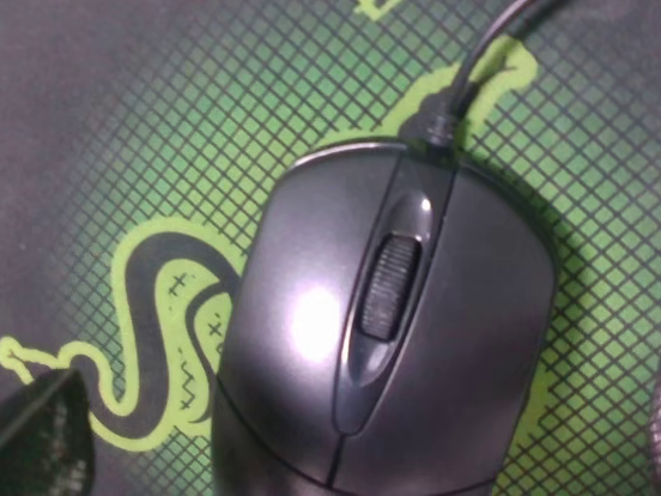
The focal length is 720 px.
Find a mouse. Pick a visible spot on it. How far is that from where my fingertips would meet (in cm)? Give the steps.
Where the fingertips would meet: at (364, 398), depth ≈ 12.0 cm
Mouse: at (386, 330), depth ≈ 13.1 cm
Ahead = object depth - fingertip depth = 13.1 - 12.0 = 1.1 cm
Right of the fingertips ≈ 0.4 cm
Down from the fingertips ≈ -1.0 cm
Distance = √(ahead² + right² + down²) = √(1.1² + 0.4² + (-1.0)²) = 1.5 cm
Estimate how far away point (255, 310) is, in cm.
13.9
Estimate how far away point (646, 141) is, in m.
0.137
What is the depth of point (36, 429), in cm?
9.8
